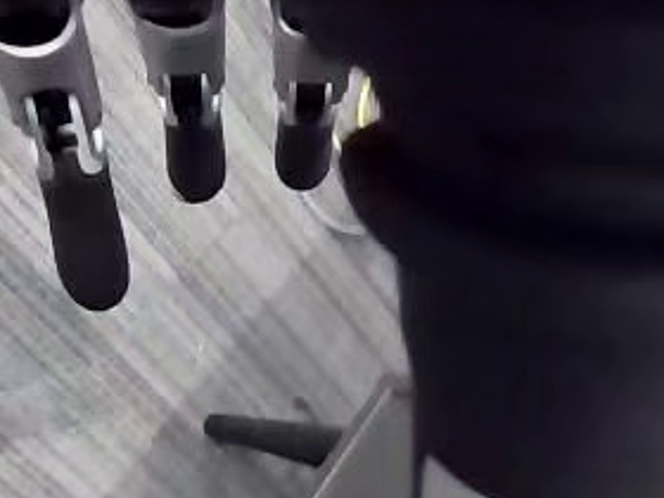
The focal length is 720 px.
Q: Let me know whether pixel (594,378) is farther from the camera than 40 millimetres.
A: Yes.
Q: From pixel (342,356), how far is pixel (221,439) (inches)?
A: Close to 7.4 inches.
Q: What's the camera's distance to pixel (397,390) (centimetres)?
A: It's about 47.1 centimetres away.
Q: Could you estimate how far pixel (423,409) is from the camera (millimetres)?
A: Roughly 79 millimetres from the viewpoint.
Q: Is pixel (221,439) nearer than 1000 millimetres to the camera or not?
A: Yes.
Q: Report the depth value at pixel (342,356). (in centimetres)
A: It's roughly 79.8 centimetres from the lens.
